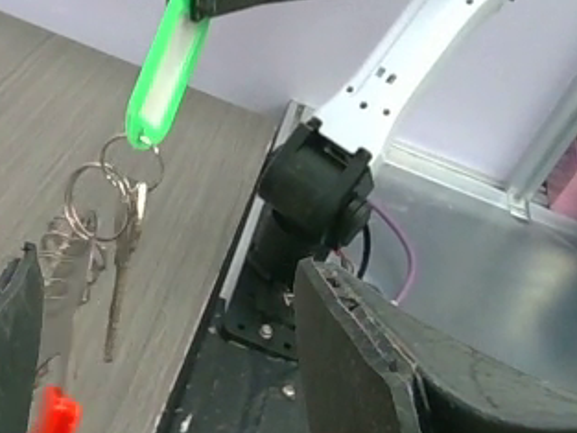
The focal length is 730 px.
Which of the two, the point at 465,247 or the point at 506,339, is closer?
the point at 506,339

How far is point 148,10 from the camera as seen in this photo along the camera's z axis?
84.2cm

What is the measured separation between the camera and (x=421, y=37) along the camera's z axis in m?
0.563

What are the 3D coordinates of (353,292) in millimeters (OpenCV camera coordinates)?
(10, 12, 121)

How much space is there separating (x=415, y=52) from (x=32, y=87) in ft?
1.364

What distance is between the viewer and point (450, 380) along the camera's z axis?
0.086 metres

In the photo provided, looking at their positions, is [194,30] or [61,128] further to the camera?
[61,128]

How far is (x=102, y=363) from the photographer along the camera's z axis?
0.524 metres

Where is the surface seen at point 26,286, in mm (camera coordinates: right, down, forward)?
(-47, 13, 126)

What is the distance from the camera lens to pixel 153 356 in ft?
1.803

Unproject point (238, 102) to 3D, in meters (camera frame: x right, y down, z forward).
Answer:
(-0.063, -0.143, 0.898)

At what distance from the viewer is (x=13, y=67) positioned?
2.504ft

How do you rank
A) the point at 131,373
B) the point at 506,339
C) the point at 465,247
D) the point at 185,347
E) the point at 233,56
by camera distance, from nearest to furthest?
the point at 131,373, the point at 185,347, the point at 506,339, the point at 465,247, the point at 233,56

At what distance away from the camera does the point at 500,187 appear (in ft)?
3.009

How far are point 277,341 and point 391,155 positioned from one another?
36.6 centimetres

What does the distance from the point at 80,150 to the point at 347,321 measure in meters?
0.635

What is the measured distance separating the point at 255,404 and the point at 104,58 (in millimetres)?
485

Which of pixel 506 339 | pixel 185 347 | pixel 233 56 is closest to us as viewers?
pixel 185 347

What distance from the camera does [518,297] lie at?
76.6 cm

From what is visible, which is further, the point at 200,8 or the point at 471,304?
the point at 471,304

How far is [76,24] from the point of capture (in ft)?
2.860

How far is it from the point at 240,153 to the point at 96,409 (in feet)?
1.201

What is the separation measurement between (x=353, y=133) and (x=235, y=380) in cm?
21.0
